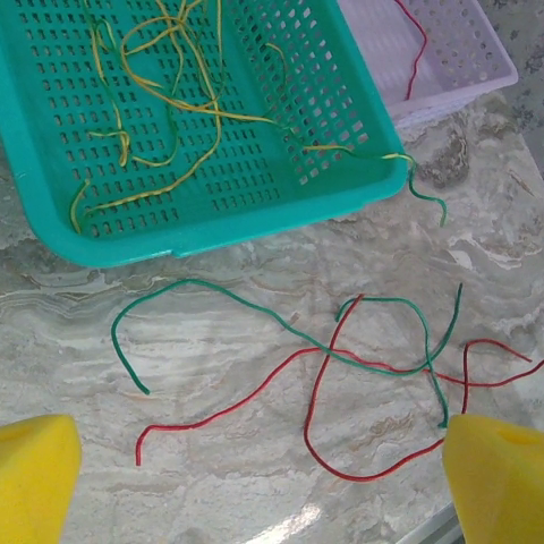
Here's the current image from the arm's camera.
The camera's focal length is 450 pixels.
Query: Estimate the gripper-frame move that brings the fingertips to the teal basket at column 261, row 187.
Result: 0.1 centimeters right / 3.0 centimeters down / 31.9 centimeters forward
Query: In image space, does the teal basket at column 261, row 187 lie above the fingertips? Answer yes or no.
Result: Yes
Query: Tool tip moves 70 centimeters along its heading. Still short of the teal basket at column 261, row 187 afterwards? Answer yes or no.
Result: No
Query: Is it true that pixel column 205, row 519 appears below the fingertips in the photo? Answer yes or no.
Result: Yes
